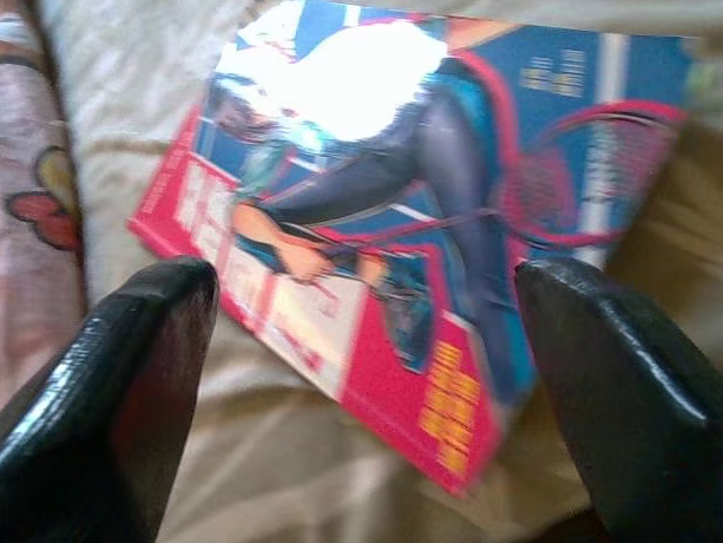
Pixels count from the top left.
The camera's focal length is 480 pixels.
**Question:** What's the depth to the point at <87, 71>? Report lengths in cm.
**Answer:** Roughly 35.3 cm from the viewpoint.

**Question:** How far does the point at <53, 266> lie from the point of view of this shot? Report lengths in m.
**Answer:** Looks like 0.268 m.

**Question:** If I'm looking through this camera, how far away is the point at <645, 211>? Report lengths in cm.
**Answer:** Depth: 14.6 cm.

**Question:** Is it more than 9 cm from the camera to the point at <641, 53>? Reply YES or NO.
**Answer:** YES.

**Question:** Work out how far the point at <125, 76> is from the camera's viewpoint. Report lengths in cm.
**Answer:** Looks like 32.6 cm.

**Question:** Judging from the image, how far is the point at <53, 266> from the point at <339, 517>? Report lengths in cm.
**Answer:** Straight line: 21.5 cm.

